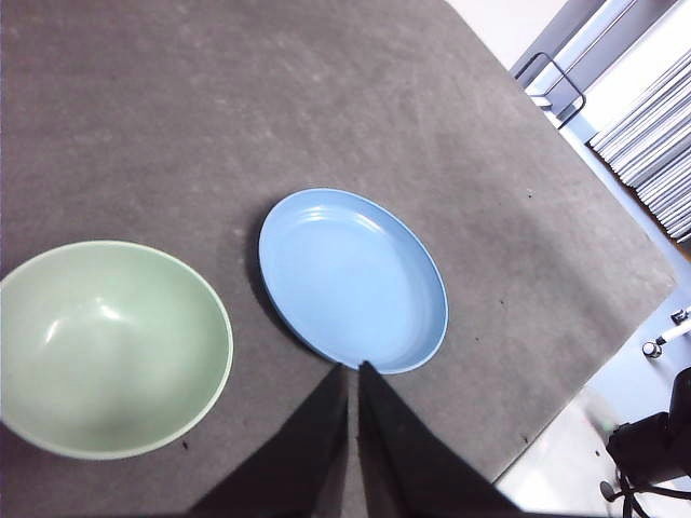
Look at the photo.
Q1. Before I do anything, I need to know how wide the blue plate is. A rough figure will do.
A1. 8 in

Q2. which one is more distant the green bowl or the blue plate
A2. The blue plate

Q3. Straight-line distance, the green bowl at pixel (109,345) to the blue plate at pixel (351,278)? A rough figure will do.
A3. 9 in

